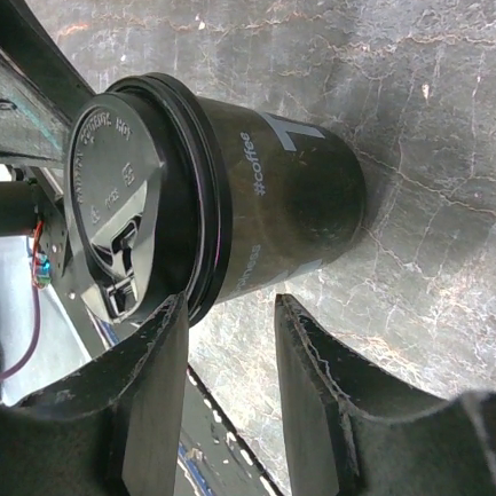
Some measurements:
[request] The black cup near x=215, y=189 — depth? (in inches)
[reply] 6.1 inches
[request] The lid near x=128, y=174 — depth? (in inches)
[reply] 6.5 inches
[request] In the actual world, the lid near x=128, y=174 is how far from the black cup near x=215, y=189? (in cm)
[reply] 3.2 centimetres
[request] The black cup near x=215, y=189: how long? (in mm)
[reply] 123 millimetres
